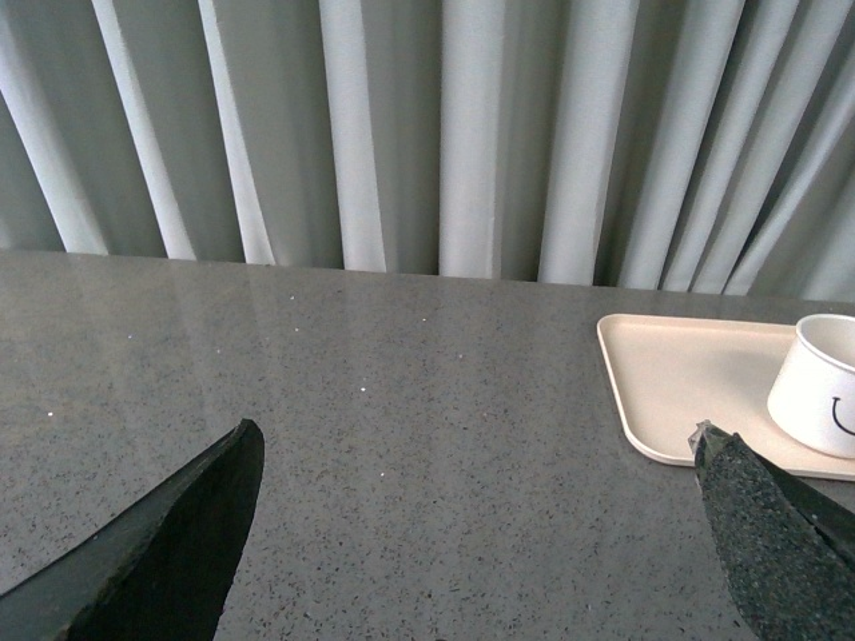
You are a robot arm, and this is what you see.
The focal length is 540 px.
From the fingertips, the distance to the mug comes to 15.9 inches.
